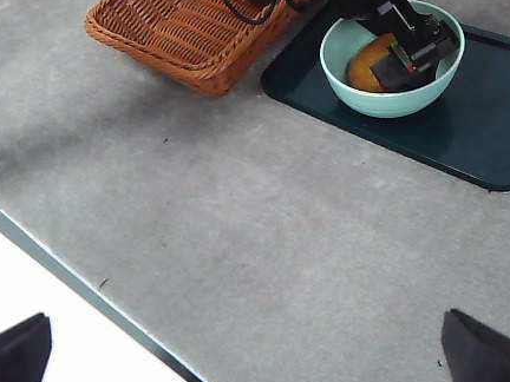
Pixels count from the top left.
- the dark tray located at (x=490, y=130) left or right of hand: Right
- the mint-green bowl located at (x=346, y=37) distance (gripper tips): 41.6 cm
- gripper approach distance the dark tray: 34.0 cm
